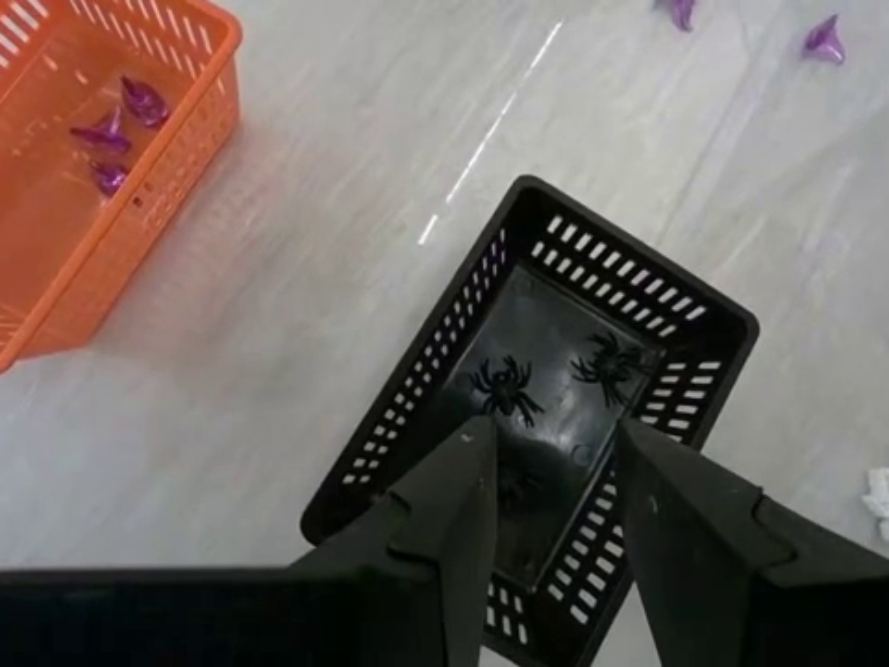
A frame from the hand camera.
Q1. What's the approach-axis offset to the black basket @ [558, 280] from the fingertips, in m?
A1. approximately 0.171 m

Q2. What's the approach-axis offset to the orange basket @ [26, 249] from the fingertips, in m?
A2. approximately 0.151 m

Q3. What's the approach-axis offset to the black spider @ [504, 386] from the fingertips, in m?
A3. approximately 0.149 m

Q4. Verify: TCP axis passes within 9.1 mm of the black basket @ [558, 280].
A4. nope

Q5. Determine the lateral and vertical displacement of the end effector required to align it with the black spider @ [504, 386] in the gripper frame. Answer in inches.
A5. left by 0.4 in and down by 2.2 in

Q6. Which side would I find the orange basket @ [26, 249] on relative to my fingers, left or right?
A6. left

